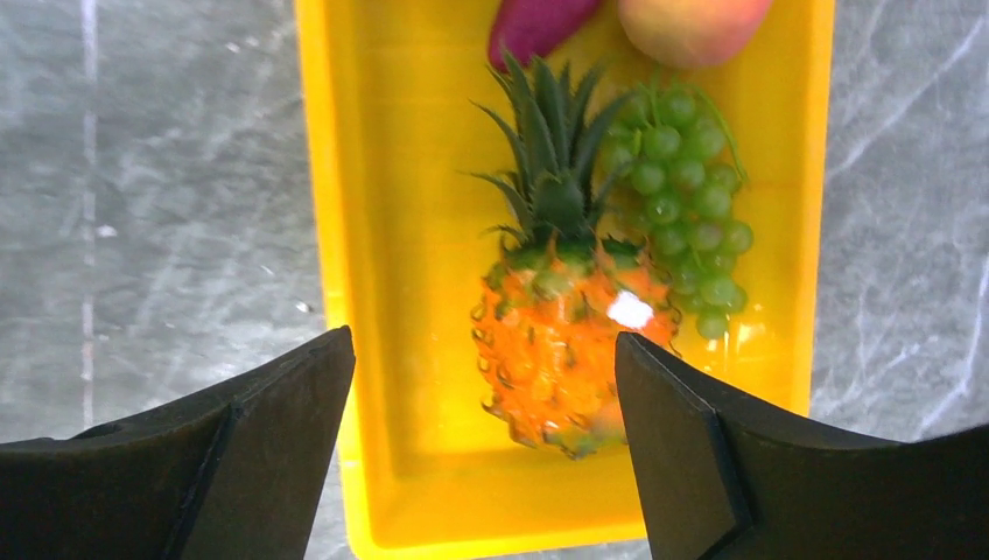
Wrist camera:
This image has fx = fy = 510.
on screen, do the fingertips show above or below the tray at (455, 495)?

above

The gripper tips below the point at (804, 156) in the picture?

yes

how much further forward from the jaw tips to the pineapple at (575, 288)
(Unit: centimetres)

5.4

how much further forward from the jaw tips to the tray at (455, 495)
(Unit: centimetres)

1.0

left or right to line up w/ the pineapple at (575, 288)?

right

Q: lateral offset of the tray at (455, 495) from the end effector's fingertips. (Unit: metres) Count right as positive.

-0.022

